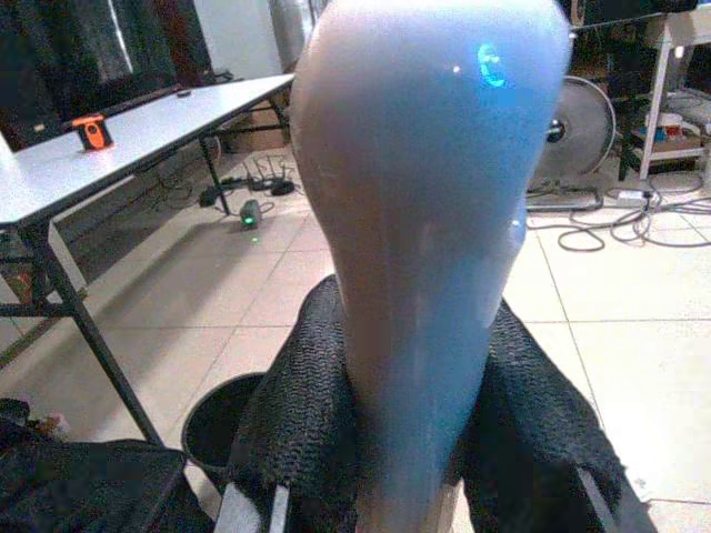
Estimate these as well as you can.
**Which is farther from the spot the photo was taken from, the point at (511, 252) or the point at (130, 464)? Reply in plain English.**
My answer is the point at (130, 464).

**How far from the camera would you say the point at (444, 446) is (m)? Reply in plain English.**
Approximately 0.064 m.

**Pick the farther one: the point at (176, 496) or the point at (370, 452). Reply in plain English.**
I think the point at (176, 496).

